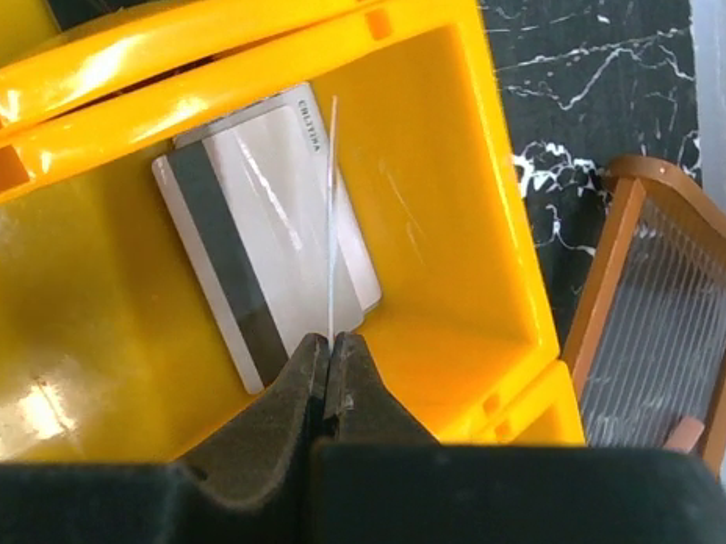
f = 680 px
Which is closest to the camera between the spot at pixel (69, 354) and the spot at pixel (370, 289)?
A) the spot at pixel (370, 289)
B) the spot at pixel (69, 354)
B

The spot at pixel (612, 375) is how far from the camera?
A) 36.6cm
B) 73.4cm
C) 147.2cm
A

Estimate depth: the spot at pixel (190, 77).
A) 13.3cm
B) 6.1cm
A

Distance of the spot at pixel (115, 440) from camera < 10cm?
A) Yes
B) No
B

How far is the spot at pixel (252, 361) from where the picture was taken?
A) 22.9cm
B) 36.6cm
A

